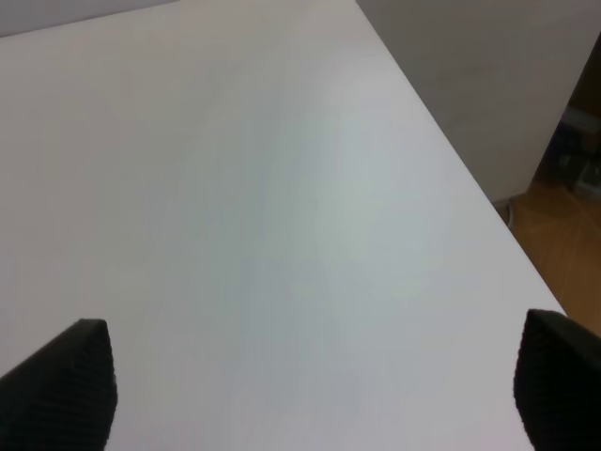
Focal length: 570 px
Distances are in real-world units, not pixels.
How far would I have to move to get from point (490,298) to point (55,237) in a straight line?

About 12.3in.

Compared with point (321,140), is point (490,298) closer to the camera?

Yes.

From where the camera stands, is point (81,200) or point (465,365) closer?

Point (465,365).

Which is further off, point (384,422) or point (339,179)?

Point (339,179).

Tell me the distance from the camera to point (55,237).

About 16.5in.

